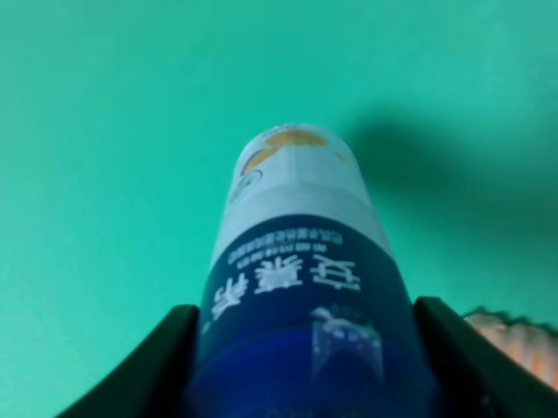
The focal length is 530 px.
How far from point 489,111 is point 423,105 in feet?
0.119

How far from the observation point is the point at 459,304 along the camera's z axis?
0.329 m

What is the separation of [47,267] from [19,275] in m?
0.020

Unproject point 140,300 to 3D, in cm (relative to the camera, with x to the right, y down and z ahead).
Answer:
(-9.4, 5.8, 34.8)

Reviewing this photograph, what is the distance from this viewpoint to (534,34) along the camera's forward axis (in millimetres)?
283

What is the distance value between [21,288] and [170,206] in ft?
0.389

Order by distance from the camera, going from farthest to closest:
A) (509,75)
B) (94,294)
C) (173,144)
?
(94,294) → (173,144) → (509,75)

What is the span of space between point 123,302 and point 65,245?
52 mm

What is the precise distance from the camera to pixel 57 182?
1.085ft

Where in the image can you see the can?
[300, 261]

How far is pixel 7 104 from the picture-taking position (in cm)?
32.0

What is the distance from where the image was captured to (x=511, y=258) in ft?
1.046

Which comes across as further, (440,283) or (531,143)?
(440,283)

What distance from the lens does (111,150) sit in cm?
32.2

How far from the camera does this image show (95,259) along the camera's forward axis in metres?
0.343

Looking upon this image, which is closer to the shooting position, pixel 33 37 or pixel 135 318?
pixel 33 37

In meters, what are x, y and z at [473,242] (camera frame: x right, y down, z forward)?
(0.114, 0.018, 0.318)

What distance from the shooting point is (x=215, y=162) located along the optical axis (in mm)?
319
